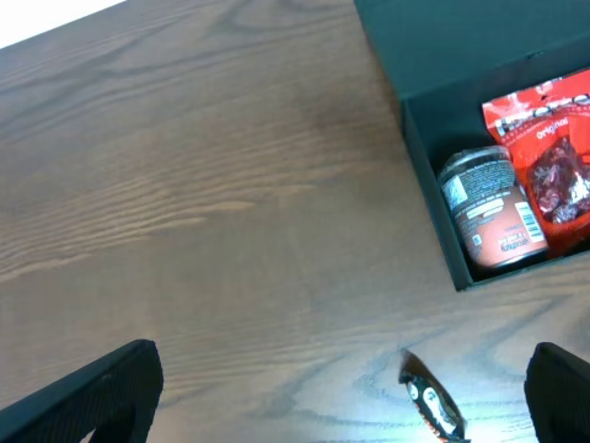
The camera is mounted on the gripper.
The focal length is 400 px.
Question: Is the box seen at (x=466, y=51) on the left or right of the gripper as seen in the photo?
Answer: right

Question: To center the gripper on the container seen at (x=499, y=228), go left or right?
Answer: right

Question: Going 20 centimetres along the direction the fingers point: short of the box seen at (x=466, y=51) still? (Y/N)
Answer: Y

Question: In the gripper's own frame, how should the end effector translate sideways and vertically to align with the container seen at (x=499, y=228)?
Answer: right by 13.7 centimetres; down by 8.3 centimetres

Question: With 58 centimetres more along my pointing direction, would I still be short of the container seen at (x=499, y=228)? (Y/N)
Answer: N

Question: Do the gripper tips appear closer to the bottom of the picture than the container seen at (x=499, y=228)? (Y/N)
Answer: Y

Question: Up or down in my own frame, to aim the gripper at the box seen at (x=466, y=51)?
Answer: up

